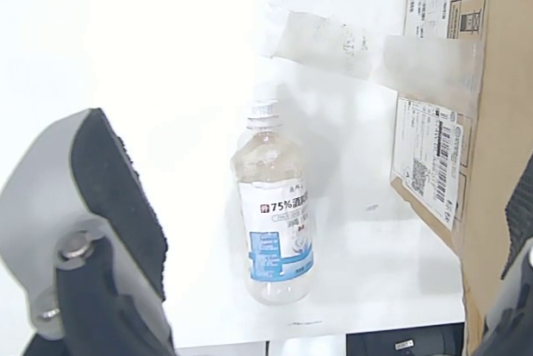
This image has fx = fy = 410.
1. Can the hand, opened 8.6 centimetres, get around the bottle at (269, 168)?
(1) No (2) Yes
(2)
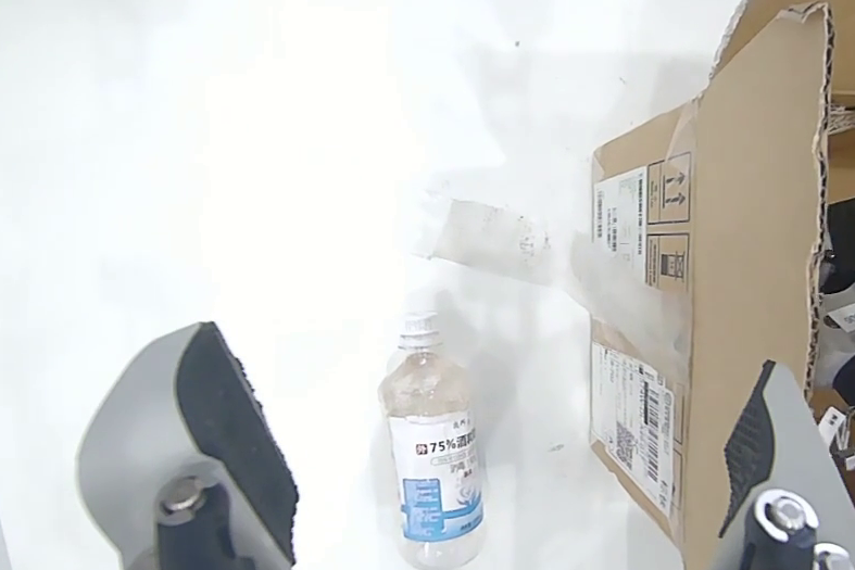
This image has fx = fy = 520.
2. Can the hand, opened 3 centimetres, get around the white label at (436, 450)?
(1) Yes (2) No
(2)
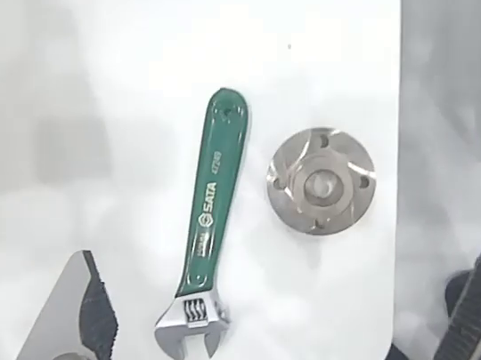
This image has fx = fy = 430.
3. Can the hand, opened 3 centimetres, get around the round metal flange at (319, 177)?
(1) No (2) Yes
(1)
